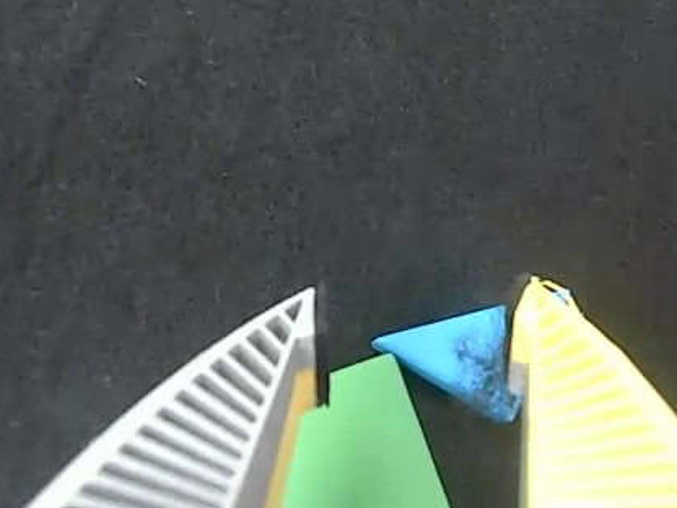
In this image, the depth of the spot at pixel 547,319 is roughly 5 inches.
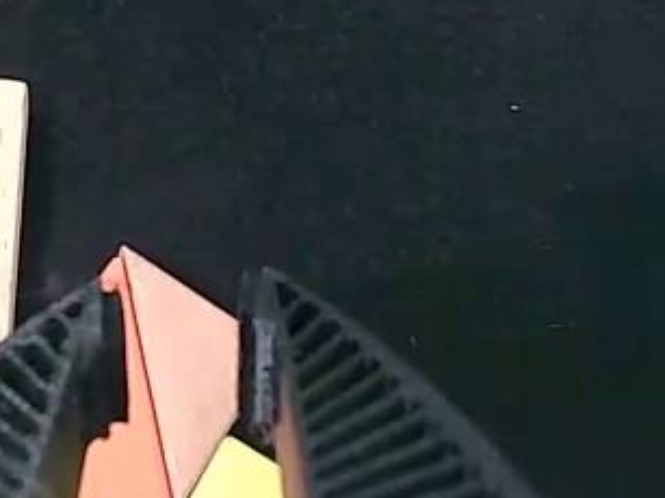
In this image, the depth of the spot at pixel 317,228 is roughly 8 inches.
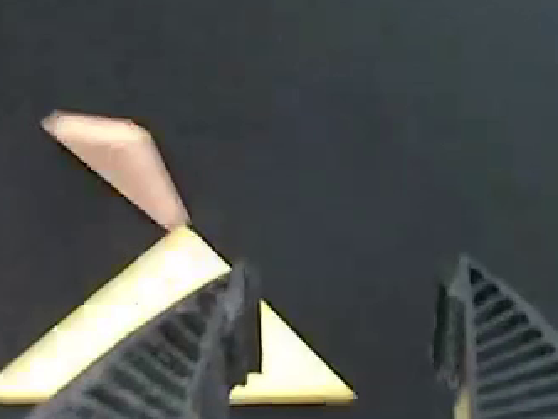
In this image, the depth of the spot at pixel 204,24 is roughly 10 inches.
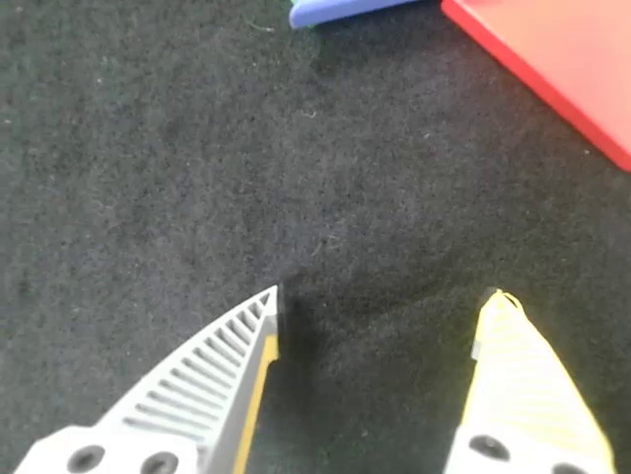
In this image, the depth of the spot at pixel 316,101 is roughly 5 inches.
